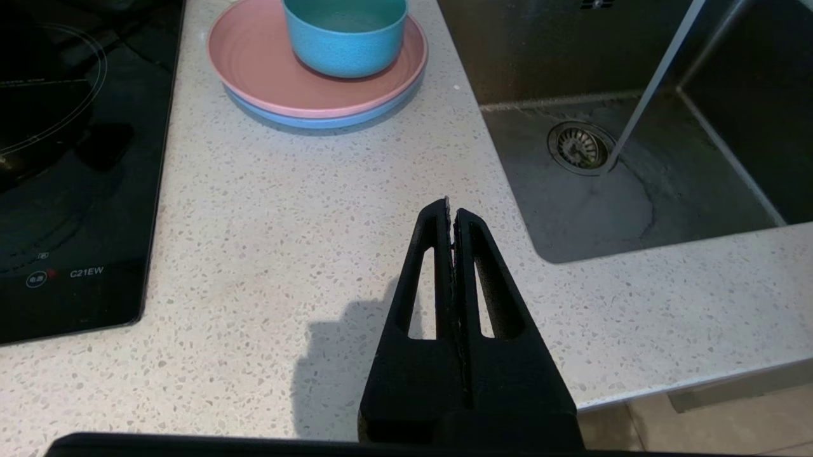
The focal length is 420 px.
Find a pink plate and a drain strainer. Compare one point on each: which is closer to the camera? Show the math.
Pink plate: pixel (261, 70), depth ~ 35.9 cm
Drain strainer: pixel (580, 141), depth ~ 65.9 cm
Depths: 35.9 < 65.9
Closer: pink plate
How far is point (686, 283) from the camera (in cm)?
28.9
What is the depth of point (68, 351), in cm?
23.5
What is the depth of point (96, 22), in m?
0.394
